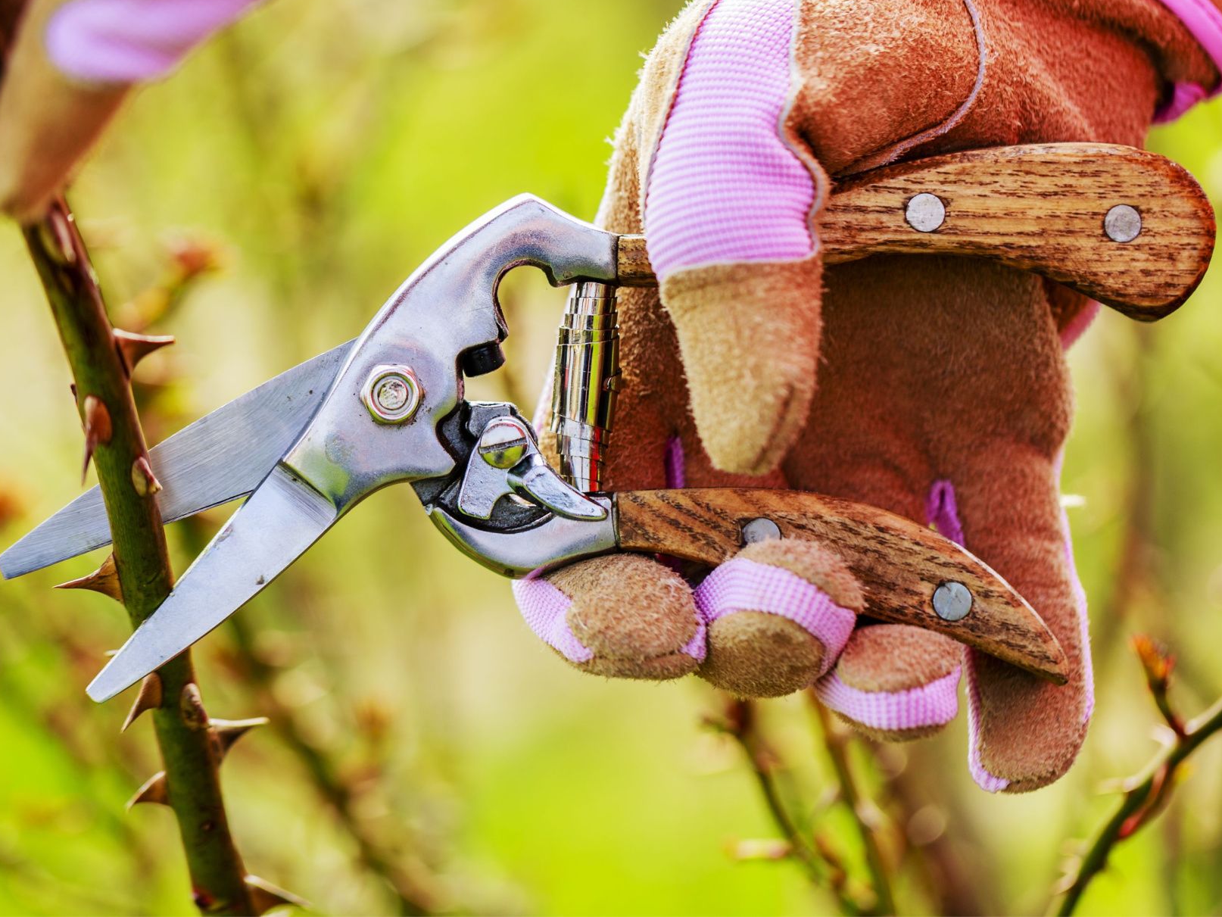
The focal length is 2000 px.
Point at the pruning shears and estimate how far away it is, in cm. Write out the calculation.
Position in the image: (568, 505)
Edge pixels: (0, 562), (1201, 259)
Size in pixels = sqrt((1201 - 0)^2 + (562 - 259)^2) = 1239 px
Physical size ≈ 19.0 cm
Distance from the camera = focal length * physical size / size in pixels = 2000 * 19.0 / 1239 = 30.7 cm
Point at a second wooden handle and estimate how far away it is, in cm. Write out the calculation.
Position in the image: (1027, 223)
Edge pixels: (625, 240), (1215, 223)
Size in pixels = sqrt((1215 - 625)^2 + (240 - 223)^2) = 590 px
Physical size ≈ 8.9 cm
Distance from the camera = focal length * physical size / size in pixels = 2000 * 8.9 / 590 = 30.2 cm
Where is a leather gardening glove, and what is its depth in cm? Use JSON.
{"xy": [872, 342], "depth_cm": 31.5}
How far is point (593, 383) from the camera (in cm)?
30.9
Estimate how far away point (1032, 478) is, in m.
0.32
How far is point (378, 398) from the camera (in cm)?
31.1
